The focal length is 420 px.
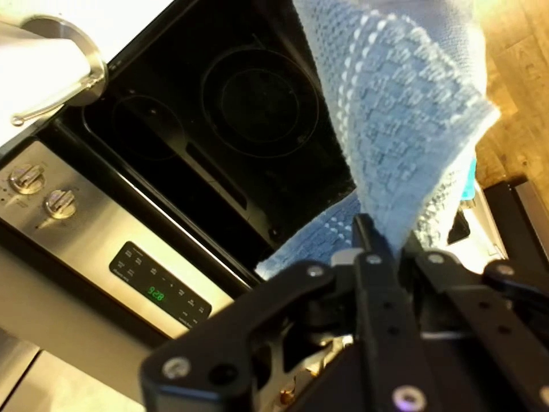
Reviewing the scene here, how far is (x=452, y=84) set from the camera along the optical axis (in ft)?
0.462

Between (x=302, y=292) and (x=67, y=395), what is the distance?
1.285 feet

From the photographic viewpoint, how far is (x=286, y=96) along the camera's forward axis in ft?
2.629

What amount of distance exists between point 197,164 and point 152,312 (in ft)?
1.050

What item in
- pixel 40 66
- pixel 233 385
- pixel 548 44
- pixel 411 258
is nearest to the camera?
pixel 233 385

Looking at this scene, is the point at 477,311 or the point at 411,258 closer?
the point at 477,311

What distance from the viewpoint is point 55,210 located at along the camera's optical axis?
2.589 ft

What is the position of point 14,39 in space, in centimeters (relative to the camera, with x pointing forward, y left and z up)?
(76.8, 44.9, 28.9)

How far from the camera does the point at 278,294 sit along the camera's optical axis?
4.42 inches

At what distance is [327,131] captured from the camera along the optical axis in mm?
833

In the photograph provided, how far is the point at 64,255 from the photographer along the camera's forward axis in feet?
2.536

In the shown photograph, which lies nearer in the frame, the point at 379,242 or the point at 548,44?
the point at 379,242

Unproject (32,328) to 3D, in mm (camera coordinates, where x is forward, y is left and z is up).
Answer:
(756, 412, -210)

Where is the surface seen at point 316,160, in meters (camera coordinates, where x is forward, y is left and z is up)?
(0.878, -0.089, 0.096)

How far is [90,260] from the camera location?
799mm

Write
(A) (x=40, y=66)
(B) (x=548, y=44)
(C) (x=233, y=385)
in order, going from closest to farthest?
(C) (x=233, y=385) → (A) (x=40, y=66) → (B) (x=548, y=44)

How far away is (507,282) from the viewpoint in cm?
11.1

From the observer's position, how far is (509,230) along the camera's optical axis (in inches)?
56.42

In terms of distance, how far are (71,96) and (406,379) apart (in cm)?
87.2

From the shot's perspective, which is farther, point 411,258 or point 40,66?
point 40,66

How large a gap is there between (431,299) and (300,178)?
0.803 metres

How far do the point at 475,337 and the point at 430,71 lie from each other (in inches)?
3.71

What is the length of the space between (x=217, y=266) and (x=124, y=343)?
249 millimetres
